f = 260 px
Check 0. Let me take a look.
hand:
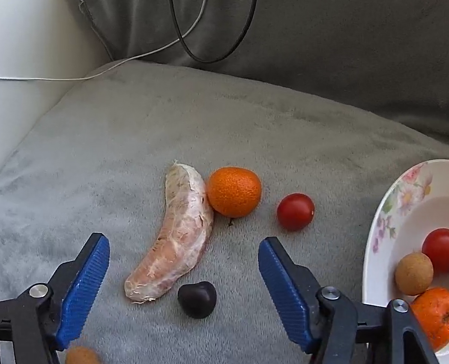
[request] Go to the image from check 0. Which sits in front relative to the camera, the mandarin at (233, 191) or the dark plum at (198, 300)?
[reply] dark plum
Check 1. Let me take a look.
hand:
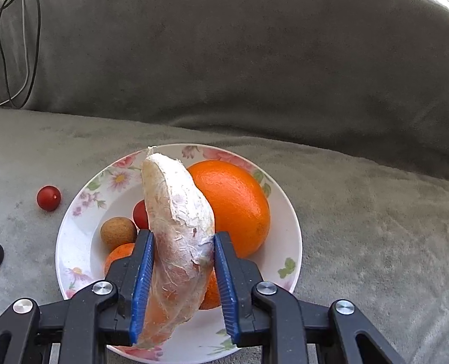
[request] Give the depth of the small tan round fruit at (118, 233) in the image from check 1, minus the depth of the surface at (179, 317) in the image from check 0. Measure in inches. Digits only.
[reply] 1.1
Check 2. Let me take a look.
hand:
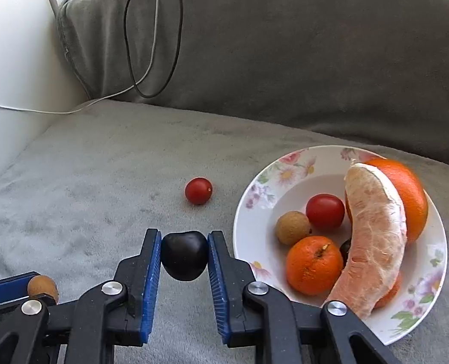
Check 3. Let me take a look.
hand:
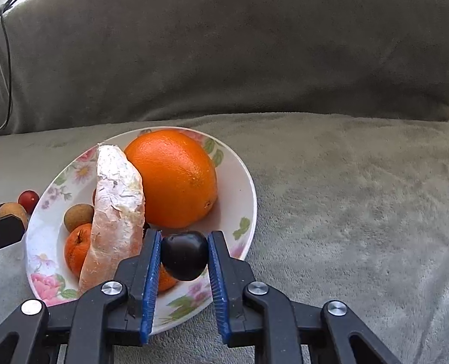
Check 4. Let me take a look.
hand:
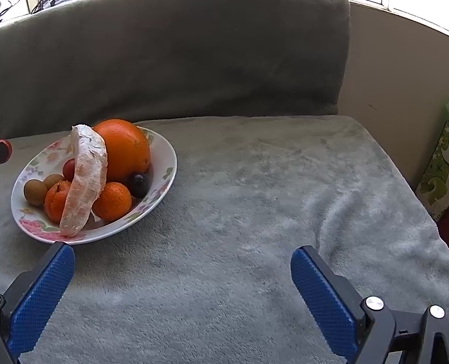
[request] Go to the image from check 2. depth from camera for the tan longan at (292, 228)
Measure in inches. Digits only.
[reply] 7.4
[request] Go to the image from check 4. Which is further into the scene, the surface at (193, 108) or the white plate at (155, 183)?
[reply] surface at (193, 108)
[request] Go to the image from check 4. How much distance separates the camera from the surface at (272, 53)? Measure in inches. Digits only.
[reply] 13.5
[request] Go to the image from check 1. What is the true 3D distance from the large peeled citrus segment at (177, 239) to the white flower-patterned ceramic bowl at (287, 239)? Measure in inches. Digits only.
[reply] 4.0
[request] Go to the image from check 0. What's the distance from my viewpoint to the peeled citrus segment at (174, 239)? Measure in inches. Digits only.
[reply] 6.4
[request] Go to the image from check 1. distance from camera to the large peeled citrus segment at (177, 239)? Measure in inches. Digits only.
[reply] 4.3
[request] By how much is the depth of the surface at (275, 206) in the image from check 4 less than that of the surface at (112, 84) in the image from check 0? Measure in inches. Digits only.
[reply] 2.1
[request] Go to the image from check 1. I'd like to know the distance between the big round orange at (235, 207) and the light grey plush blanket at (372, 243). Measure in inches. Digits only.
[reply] 5.7
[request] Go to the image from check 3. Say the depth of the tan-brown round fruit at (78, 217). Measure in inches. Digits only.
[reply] 7.0
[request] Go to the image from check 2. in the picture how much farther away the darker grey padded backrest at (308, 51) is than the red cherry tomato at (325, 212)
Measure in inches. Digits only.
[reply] 2.5
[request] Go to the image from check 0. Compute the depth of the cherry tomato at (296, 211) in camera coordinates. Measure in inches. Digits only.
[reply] 6.5
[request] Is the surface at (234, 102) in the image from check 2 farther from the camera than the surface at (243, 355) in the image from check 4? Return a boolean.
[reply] true
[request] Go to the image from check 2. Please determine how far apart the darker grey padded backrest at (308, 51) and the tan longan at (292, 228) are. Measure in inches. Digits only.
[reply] 7.7
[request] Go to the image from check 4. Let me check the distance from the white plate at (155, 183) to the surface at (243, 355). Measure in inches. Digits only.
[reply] 6.7
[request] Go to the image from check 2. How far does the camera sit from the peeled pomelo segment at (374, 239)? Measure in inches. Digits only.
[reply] 5.3
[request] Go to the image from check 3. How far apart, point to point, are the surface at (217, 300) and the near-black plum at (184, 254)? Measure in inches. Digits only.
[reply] 1.3
